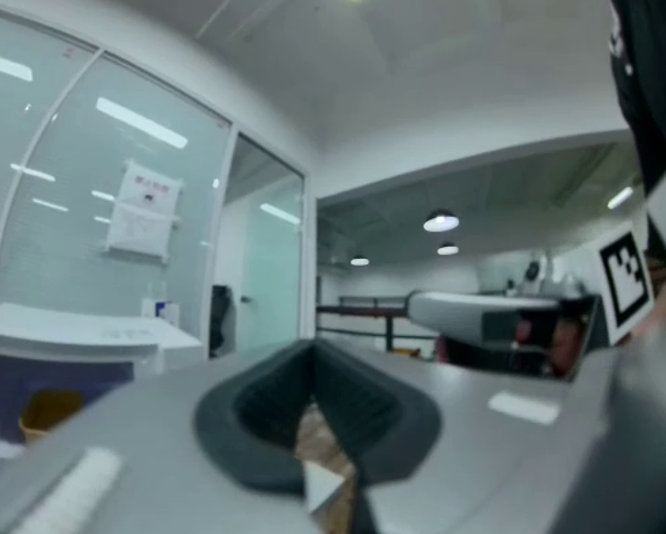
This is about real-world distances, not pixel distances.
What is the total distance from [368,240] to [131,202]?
22.610 ft

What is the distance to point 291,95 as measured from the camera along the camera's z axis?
5.933ft

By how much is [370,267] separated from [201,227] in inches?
251.98

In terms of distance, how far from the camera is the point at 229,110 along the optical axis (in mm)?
1173

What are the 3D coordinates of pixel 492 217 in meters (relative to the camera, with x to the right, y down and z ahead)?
(4.750, -1.316, 5.217)

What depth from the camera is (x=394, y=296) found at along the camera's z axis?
6.620m

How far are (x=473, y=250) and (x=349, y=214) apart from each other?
3804 mm

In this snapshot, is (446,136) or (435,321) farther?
(446,136)

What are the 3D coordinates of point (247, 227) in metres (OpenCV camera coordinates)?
(-0.797, -0.362, 1.757)

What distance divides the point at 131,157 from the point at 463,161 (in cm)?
230.7

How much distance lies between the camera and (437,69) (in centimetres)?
147.1

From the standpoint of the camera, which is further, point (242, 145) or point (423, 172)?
point (423, 172)

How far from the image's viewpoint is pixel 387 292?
265.20 inches

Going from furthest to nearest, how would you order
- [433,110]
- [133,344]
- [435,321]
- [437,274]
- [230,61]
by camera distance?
[437,274]
[433,110]
[230,61]
[133,344]
[435,321]

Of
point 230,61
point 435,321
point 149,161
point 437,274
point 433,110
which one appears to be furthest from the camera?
point 437,274

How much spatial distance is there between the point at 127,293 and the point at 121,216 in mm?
382

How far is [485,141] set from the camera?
128.8cm

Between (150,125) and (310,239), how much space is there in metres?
1.580

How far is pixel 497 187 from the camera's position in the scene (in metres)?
4.099

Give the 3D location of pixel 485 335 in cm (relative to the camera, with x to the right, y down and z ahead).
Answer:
(9.6, 4.5, 11.5)

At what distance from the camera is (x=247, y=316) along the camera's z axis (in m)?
1.861

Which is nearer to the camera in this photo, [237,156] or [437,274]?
[237,156]

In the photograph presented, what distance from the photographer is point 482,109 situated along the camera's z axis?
1281 millimetres
